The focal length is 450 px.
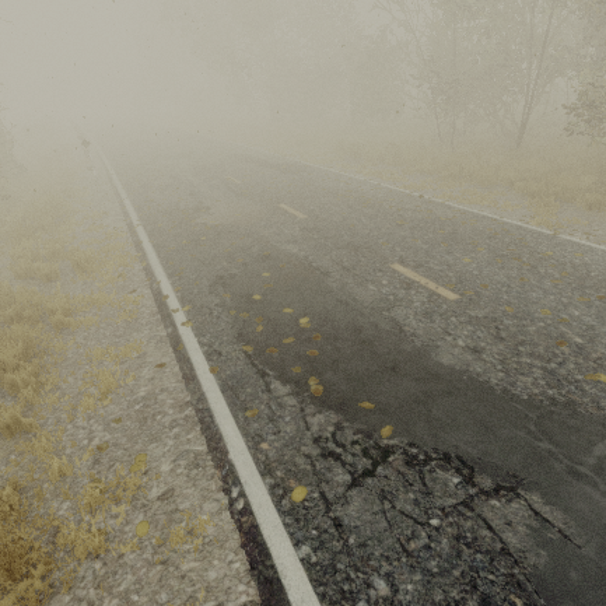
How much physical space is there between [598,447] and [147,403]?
4443mm

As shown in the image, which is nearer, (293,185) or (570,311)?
(570,311)

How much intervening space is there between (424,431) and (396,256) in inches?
168

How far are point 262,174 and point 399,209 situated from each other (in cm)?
670

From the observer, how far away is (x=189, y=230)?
10.5 meters

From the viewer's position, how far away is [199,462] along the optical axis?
4349 millimetres

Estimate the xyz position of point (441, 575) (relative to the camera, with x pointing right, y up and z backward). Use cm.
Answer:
(91, -181, -318)

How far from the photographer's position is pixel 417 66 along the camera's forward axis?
695 inches

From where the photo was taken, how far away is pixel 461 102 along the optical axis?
1795cm

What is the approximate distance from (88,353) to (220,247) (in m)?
3.76

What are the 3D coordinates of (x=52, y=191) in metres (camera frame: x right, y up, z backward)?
(-9.22, 4.14, -15.62)

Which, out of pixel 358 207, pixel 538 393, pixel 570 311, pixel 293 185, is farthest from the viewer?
pixel 293 185

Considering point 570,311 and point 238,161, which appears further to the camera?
point 238,161

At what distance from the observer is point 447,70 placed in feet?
58.3

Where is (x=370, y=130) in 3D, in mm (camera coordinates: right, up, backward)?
(3747, 9865, -25197)

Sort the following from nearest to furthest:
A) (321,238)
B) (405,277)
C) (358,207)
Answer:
(405,277) → (321,238) → (358,207)

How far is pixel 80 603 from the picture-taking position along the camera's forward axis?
3276 millimetres

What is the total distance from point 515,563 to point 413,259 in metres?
5.31

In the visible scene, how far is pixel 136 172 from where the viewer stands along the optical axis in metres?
18.3

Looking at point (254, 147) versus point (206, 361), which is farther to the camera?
point (254, 147)

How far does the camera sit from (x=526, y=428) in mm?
4255

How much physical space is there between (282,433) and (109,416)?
2078 mm

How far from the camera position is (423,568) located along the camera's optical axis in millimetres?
3228
